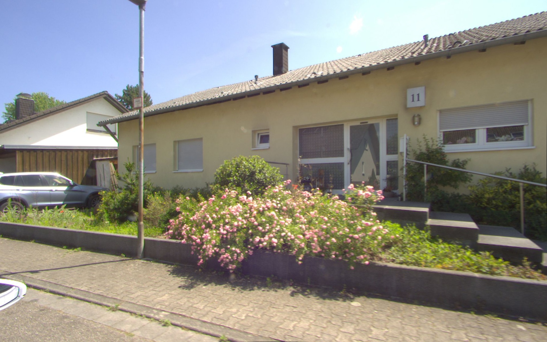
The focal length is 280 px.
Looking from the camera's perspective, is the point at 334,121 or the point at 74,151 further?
the point at 74,151

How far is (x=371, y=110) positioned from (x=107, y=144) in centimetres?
1818

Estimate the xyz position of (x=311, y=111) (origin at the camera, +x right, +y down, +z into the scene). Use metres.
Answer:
(1.10, -1.82, 8.20)

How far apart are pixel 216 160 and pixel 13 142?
42.2ft

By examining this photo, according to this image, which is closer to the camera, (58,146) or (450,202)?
(450,202)

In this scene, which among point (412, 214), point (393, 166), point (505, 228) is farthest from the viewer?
point (393, 166)

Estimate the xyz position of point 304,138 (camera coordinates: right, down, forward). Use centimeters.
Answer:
(98, -115, 881)

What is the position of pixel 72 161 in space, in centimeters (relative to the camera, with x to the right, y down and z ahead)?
(-1037, -73, 1438)

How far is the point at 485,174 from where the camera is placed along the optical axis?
512cm

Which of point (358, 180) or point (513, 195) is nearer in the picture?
point (513, 195)

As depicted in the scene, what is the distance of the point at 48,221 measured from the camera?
762 cm

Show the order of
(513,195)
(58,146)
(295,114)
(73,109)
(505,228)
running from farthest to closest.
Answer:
(73,109)
(58,146)
(295,114)
(513,195)
(505,228)

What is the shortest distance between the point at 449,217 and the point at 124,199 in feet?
27.3

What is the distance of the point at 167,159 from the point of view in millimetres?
11527

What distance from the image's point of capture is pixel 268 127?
8951mm

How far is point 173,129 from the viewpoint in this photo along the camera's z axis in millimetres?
11351

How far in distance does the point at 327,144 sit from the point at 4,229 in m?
9.27

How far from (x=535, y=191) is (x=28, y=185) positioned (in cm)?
1489

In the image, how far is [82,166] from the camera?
14.8 m

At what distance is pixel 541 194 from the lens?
4934 millimetres

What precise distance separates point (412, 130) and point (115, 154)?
51.7 feet

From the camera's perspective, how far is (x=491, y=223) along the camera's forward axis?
511 centimetres

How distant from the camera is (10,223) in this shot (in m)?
7.48
